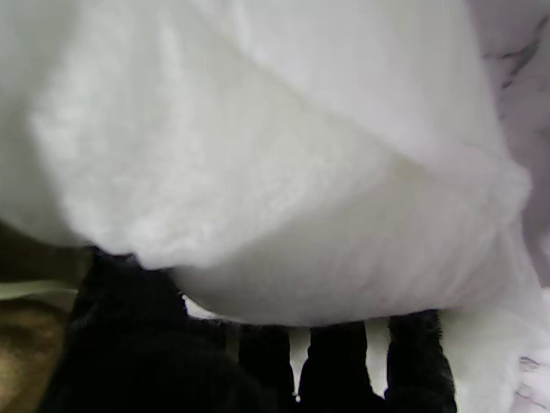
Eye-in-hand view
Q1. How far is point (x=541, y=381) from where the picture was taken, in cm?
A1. 15.9 cm

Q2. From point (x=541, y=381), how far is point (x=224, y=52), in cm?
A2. 21.4 cm

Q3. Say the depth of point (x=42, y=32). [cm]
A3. 7.2 cm

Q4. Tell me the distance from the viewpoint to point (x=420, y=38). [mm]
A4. 86 mm

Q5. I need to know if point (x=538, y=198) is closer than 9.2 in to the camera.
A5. yes

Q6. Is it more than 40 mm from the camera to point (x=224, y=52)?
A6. yes

